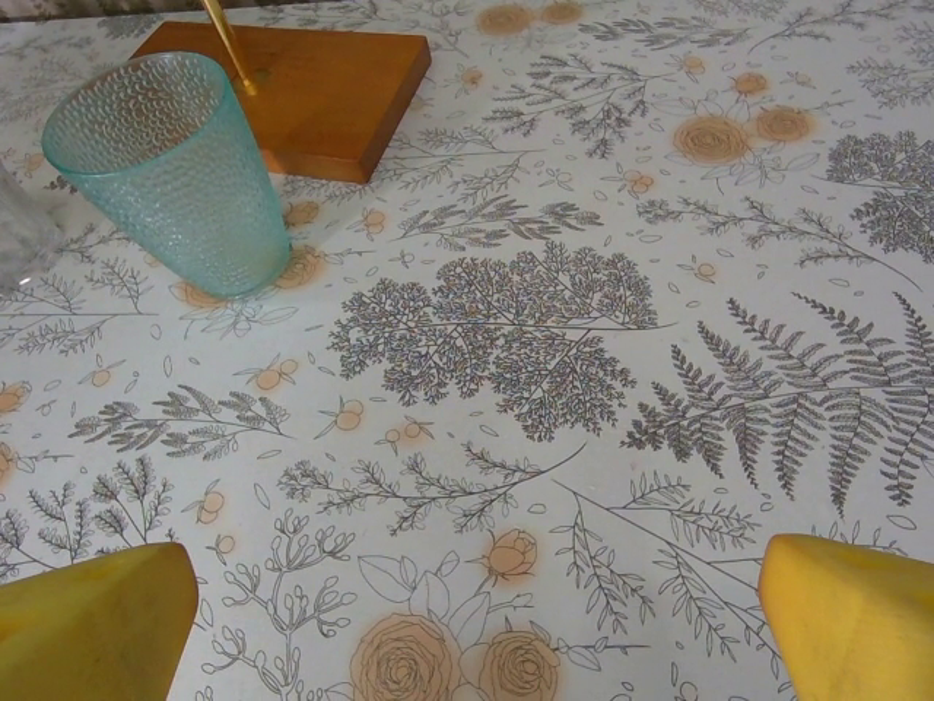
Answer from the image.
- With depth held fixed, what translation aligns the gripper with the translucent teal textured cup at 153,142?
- 5.8 inches to the left and 1.9 inches up.
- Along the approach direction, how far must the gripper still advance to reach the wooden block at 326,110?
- Approx. 12.0 inches.
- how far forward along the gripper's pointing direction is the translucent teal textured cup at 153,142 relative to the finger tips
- Approx. 8.2 inches.
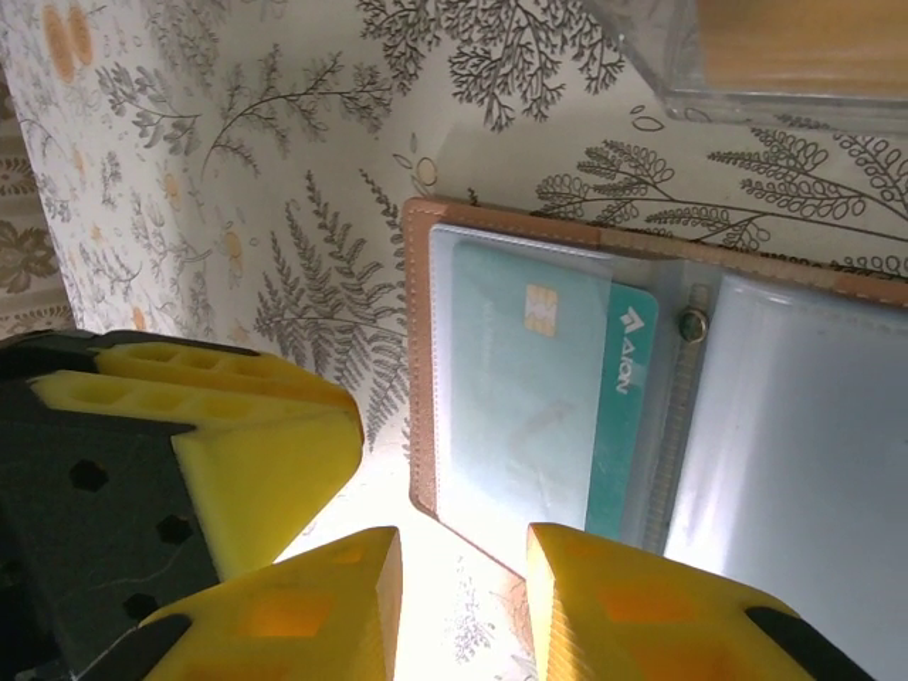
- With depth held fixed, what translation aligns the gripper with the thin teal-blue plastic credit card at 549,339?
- 0.8 inches to the right and 0.8 inches up.
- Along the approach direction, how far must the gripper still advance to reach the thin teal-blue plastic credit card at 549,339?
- Approx. 1.7 inches.
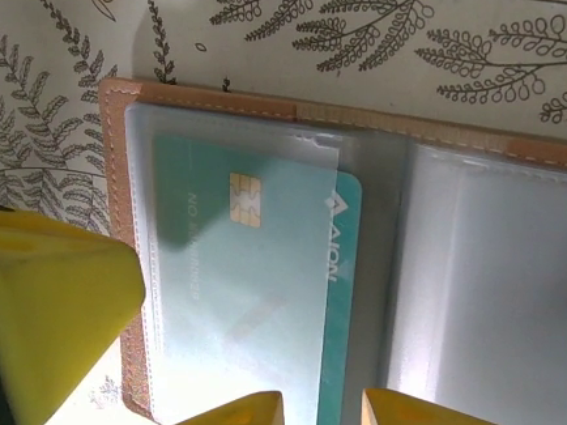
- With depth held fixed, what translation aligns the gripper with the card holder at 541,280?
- 1.4 inches to the right and 1.1 inches up.
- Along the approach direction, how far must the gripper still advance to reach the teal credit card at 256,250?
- Approx. 1.1 inches.
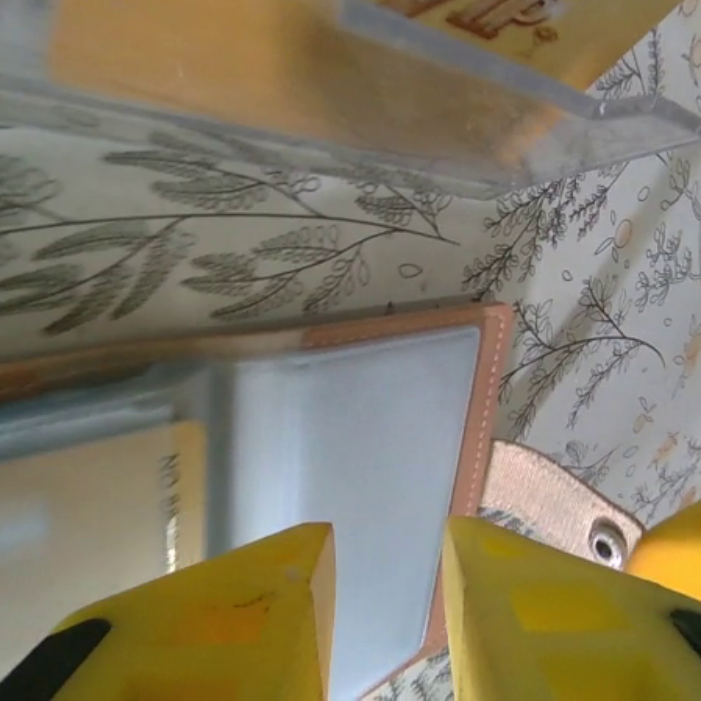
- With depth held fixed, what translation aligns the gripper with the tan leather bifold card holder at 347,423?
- 0.3 inches to the left and 0.2 inches up.
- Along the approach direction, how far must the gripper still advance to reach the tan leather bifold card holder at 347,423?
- Approx. 1.1 inches.
